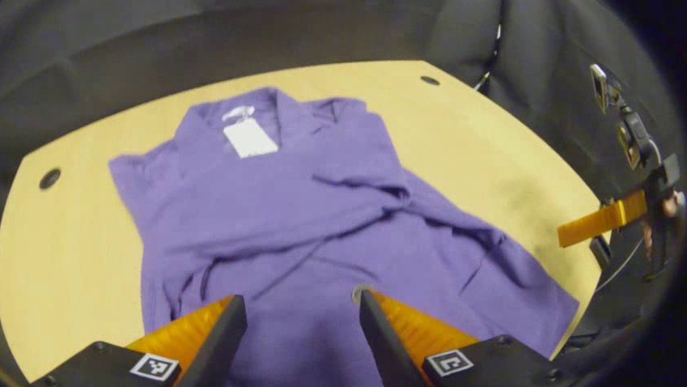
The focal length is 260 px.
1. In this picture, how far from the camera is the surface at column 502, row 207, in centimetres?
34.0 centimetres.
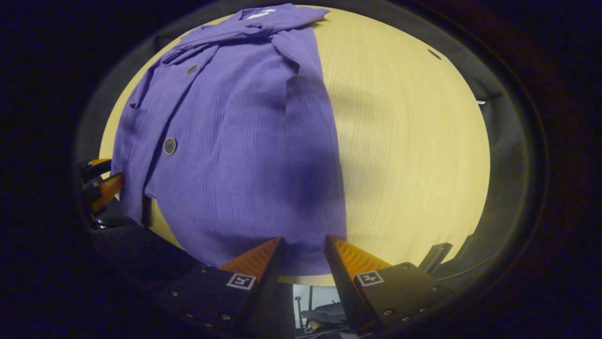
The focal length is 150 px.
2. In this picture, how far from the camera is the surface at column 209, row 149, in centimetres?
13.3 centimetres.
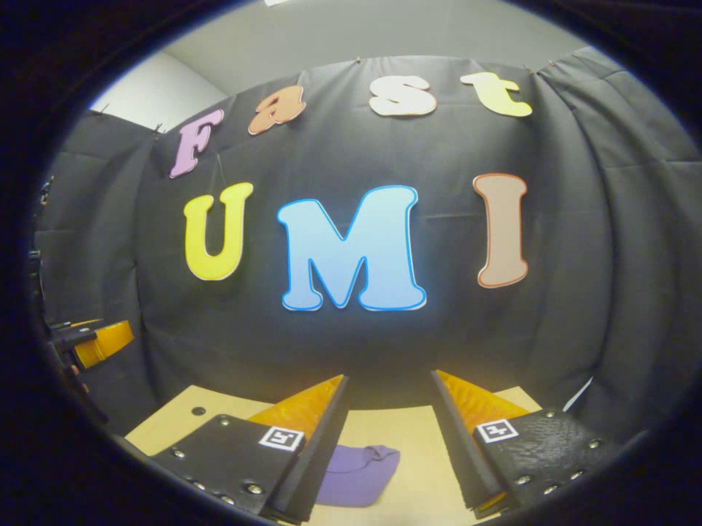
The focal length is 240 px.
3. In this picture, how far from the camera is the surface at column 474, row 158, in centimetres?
50.8 centimetres.
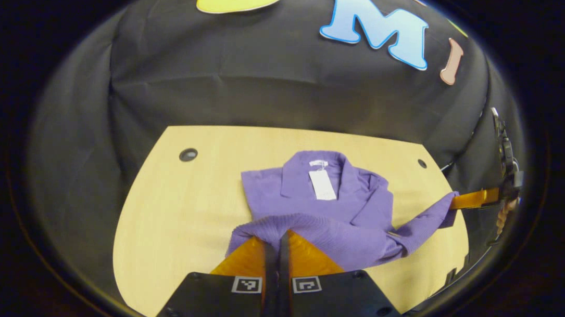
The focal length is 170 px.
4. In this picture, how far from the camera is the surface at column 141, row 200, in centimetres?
29.6 centimetres.
